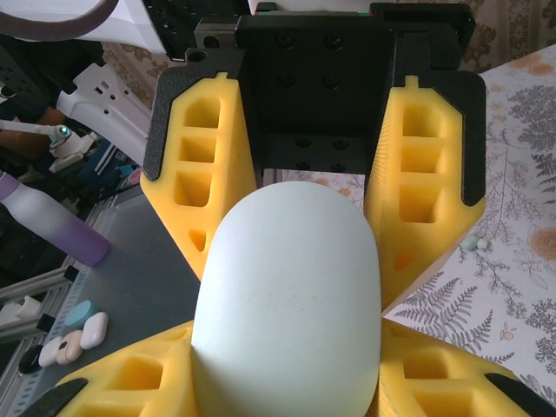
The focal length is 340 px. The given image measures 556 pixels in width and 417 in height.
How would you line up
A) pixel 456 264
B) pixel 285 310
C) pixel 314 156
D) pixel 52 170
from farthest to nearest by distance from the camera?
pixel 52 170, pixel 456 264, pixel 314 156, pixel 285 310

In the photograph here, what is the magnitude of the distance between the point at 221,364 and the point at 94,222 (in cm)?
93.8

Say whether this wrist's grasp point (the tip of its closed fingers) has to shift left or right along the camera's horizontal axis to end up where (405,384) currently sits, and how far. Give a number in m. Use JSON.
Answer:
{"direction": "right", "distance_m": 0.021}

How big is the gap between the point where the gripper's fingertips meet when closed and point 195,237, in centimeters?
3.7

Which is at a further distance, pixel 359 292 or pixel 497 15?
pixel 497 15

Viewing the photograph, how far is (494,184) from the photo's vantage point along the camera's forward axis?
1.431ft

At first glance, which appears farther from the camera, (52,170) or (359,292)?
(52,170)

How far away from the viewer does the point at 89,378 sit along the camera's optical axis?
0.203 feet

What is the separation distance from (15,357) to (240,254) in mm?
806

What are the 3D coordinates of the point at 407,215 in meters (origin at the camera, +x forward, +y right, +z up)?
(0.095, 0.036, -0.002)

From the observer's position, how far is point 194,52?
0.360 feet

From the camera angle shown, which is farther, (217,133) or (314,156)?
(314,156)

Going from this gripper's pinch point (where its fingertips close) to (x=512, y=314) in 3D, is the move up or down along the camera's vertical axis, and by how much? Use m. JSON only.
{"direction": "down", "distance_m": 0.070}

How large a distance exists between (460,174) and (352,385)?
5.9 cm

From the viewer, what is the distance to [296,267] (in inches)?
2.76

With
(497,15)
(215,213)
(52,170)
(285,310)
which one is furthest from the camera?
(52,170)

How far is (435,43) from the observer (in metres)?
0.106

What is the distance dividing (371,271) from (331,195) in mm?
20

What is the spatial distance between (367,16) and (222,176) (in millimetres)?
72

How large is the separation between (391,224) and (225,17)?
0.319 feet

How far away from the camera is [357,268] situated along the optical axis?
2.75 inches

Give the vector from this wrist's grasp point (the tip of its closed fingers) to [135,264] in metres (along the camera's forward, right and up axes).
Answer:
(0.579, -0.291, -0.076)

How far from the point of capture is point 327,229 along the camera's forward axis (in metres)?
0.075

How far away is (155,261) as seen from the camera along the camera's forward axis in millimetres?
648

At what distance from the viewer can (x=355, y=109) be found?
131mm

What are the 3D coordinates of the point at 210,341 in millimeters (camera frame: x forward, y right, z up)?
(68, -14, -27)

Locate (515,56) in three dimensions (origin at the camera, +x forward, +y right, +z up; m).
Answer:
(0.637, 0.447, 0.289)
